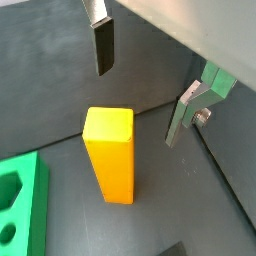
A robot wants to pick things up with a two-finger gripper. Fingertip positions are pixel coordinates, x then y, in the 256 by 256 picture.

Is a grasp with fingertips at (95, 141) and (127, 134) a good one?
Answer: No

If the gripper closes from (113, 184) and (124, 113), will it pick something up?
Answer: Yes

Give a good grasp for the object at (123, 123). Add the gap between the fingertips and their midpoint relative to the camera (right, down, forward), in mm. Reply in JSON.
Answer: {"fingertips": [[76, 154], [140, 124]], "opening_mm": 82, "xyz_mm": [-18, 9, 188]}

